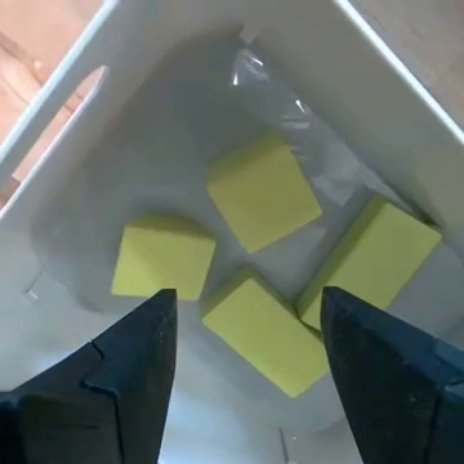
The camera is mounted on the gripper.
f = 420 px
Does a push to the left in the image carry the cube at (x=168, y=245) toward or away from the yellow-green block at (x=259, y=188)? away from
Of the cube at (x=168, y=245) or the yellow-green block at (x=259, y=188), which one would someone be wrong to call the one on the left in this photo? the yellow-green block
